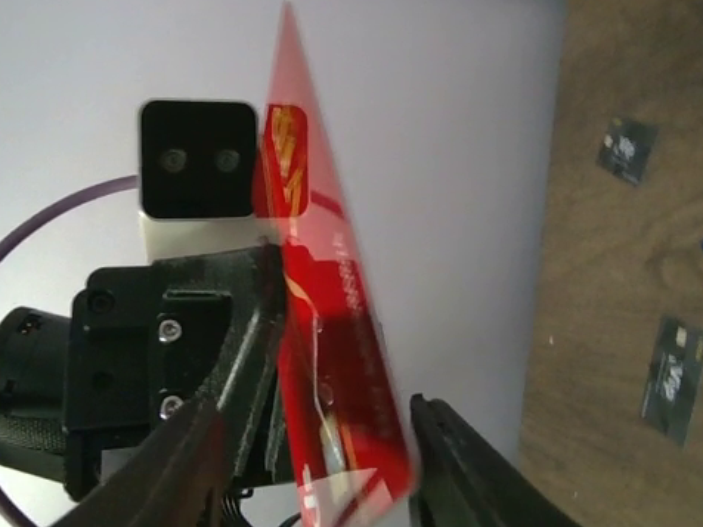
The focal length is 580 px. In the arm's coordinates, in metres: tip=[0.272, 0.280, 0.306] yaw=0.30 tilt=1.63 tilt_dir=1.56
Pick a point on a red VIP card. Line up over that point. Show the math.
Red VIP card: pixel (353, 450)
Spot straight below the gripper: (315, 433)
Error right in the image ≈ 0.006 m
Error up in the image ≈ -0.014 m
Image right, in the arm's axes = (cos(yaw), sin(yaw)) = (cos(0.30), sin(0.30)) = (0.955, 0.296)
Image up, in the arm's axes = (-sin(yaw), cos(yaw)) = (-0.296, 0.955)
Move = error right × image right + error up × image up = 0.006 × (0.955, 0.296) + (-0.014) × (-0.296, 0.955) = (0.010, -0.012) m
New position = tip + move = (0.272, 0.280) + (0.010, -0.012) = (0.282, 0.268) m
Distance to move = √(0.010² + (-0.012)²) = 0.016 m
Lined up before the move (within 0.02 m)? 0.016 < 0.02, so yes
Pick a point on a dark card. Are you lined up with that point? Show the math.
Dark card: pixel (674, 377)
Spot straight below the gripper: (315, 433)
Error right in the image ≈ -0.066 m (as if seen from straight overhead; perspective puts the point's pixel right of the landing spot)
Error up in the image ≈ 0.321 m
Image right, in the arm's axes = (cos(yaw), sin(yaw)) = (cos(0.30), sin(0.30)) = (0.955, 0.296)
Image up, in the arm's axes = (-sin(yaw), cos(yaw)) = (-0.296, 0.955)
Move = error right × image right + error up × image up = -0.066 × (0.955, 0.296) + 0.321 × (-0.296, 0.955) = (-0.158, 0.287) m
New position = tip + move = (0.272, 0.280) + (-0.158, 0.287) = (0.114, 0.567) m
Distance to move = √((-0.158)² + 0.287²) = 0.328 m
Lined up (within 0.02 m)? 0.328 ≥ 0.02, so no
